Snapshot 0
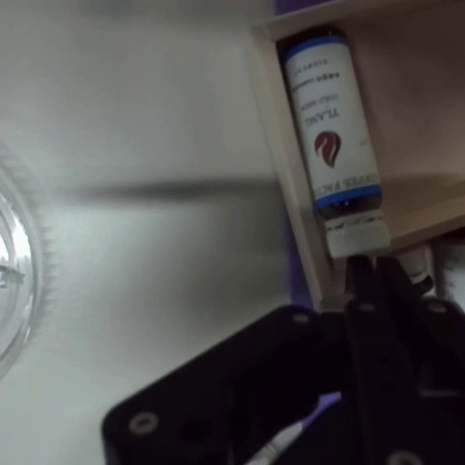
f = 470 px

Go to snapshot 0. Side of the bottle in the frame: right.
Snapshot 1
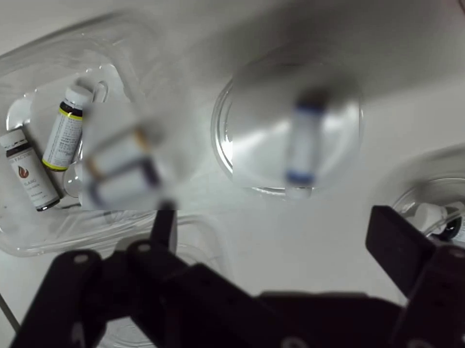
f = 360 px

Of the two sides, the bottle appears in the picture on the left.
